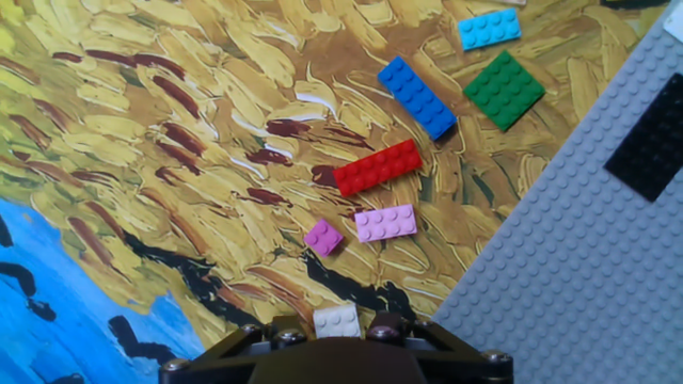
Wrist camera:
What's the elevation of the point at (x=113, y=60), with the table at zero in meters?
0.00
